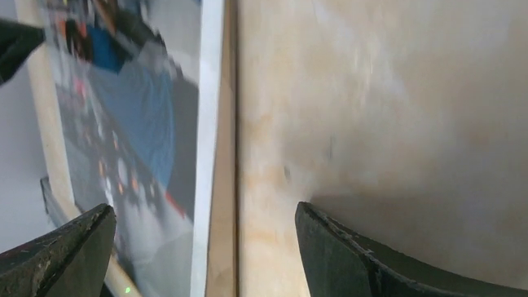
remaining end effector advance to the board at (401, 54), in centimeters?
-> 0.8 cm
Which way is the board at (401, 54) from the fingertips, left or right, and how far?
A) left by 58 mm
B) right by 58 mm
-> B)
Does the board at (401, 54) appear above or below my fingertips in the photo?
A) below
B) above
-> B)
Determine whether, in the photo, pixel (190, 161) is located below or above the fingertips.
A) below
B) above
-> B)
